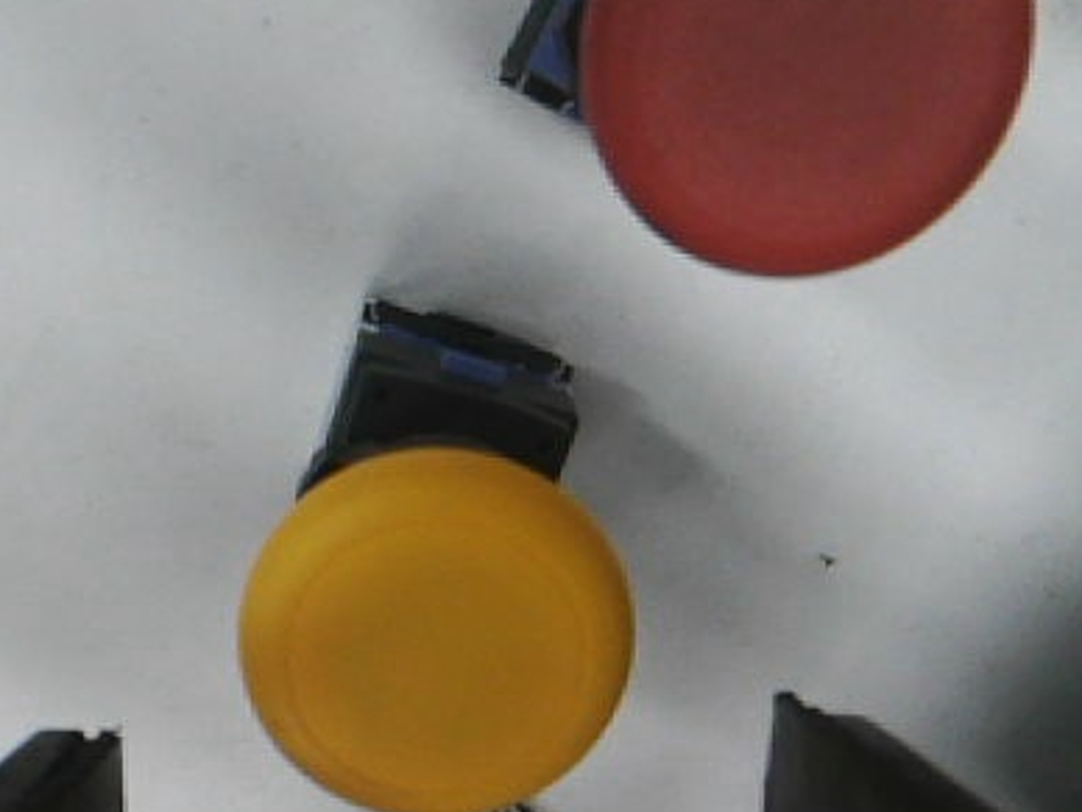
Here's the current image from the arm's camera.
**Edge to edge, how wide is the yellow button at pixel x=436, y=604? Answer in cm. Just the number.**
3.7

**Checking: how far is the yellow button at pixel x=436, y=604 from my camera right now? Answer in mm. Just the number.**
128

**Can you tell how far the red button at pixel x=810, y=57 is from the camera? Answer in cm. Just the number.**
11.5

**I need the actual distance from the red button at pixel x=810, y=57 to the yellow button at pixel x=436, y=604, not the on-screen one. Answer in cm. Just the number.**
5.8

